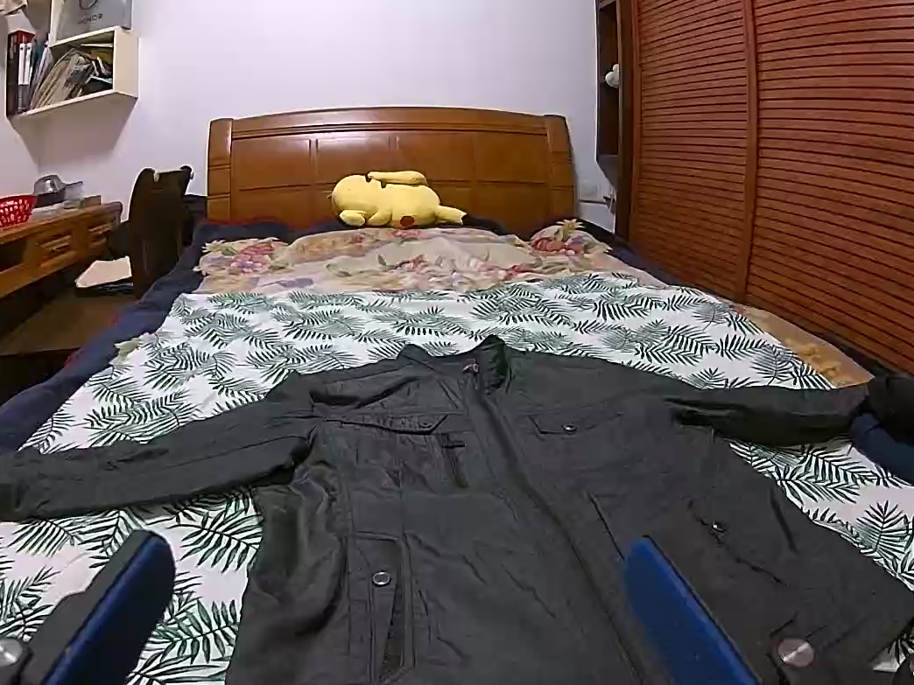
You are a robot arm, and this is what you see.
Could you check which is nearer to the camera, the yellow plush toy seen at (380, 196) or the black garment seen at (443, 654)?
black garment
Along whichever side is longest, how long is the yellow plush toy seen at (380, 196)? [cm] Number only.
38.4
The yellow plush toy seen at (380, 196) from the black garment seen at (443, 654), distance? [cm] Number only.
173.5
